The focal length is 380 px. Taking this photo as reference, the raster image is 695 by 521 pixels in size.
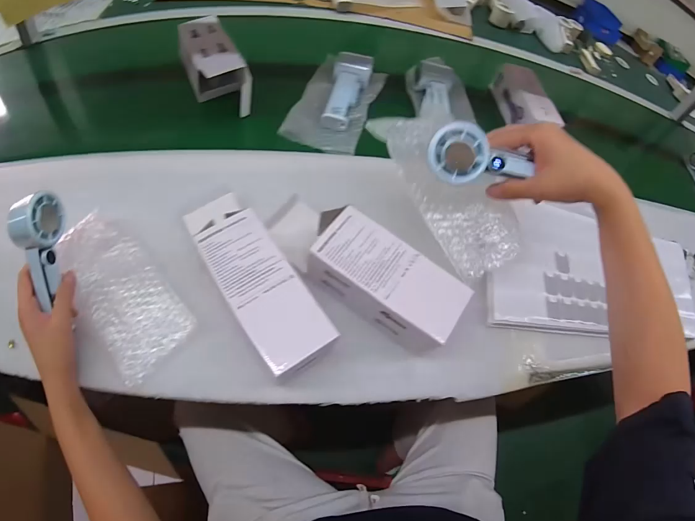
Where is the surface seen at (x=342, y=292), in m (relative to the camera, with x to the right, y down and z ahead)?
(-0.006, 0.034, 0.406)

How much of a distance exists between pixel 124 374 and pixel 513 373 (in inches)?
17.71

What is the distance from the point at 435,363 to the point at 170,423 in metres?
0.528

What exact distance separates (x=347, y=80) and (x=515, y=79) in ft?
1.078

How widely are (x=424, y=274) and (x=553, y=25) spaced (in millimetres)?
976

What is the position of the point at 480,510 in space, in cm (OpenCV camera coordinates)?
(19.4, 39.1, 47.2)

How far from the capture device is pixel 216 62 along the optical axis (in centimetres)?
49.9

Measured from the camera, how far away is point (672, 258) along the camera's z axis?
0.558 m

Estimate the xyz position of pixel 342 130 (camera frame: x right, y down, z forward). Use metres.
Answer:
(-0.010, -0.192, 0.545)

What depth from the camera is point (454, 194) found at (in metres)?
0.392

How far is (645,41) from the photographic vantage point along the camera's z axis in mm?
3224

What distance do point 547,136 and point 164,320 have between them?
1.412ft

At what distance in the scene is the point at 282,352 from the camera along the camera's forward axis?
0.321 metres

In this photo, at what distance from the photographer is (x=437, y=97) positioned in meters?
0.580

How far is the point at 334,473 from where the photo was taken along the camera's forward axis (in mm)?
901

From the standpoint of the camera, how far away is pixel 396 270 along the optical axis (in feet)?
1.234

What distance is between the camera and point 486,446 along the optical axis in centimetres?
61.8

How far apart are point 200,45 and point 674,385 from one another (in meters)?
0.769
